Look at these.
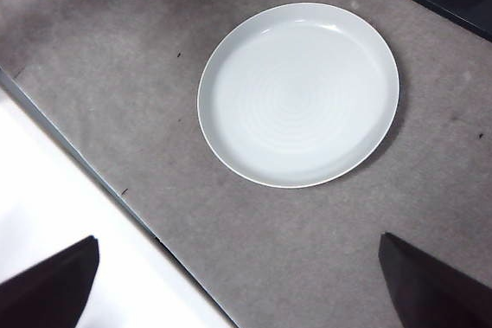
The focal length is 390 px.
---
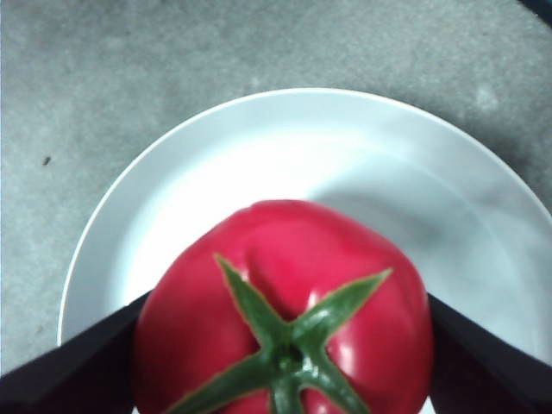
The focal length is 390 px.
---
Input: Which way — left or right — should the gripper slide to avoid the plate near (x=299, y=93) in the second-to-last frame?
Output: left
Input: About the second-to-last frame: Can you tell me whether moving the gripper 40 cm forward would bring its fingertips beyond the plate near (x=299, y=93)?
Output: yes
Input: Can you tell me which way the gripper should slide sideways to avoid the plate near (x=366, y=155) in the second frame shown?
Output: left
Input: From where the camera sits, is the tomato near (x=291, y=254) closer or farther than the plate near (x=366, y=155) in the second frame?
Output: closer
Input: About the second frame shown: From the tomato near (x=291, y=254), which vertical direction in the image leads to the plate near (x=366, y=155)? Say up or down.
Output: up
